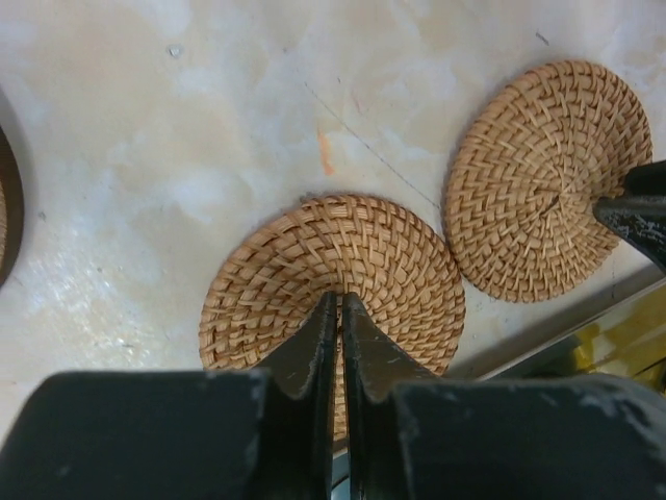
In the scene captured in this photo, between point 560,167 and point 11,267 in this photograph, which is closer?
point 11,267

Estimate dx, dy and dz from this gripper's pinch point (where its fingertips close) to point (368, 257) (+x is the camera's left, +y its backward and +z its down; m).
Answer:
(-0.010, -0.003, -0.016)

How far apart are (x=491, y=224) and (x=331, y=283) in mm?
68

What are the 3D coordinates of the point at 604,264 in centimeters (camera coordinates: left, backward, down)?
(-12.8, -19.3, 0.6)

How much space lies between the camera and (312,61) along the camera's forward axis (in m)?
0.129

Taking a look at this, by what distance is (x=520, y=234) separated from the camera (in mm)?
168

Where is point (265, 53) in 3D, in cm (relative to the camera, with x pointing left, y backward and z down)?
(2.2, -12.4, -6.1)

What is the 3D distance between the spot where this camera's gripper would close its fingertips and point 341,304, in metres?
0.003

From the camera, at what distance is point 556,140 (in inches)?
6.23

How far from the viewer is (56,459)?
0.100 feet

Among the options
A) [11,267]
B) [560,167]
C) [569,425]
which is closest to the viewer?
[569,425]

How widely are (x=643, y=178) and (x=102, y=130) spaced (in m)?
0.194

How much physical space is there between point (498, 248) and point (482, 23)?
0.084m

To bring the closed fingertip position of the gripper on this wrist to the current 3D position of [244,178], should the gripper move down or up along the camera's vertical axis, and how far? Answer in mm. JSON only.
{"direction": "up", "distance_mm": 43}

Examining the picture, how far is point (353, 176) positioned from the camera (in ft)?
0.475

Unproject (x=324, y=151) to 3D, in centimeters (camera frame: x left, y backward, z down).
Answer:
(0.5, -13.9, -3.4)

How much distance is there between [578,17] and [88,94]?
169 millimetres

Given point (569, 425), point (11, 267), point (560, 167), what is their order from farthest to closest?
point (560, 167), point (11, 267), point (569, 425)

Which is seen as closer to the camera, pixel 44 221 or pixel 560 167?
pixel 44 221

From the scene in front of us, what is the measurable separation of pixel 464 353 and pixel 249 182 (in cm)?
12.4

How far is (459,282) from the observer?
6.60 inches

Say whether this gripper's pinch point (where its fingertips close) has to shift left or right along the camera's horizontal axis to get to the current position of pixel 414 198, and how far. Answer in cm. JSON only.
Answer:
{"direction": "right", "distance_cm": 2.8}

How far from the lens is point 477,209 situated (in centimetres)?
15.9

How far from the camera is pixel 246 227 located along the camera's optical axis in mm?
140

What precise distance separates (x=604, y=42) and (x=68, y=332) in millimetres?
223

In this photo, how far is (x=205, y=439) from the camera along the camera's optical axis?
0.031 meters

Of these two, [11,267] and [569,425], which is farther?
[11,267]
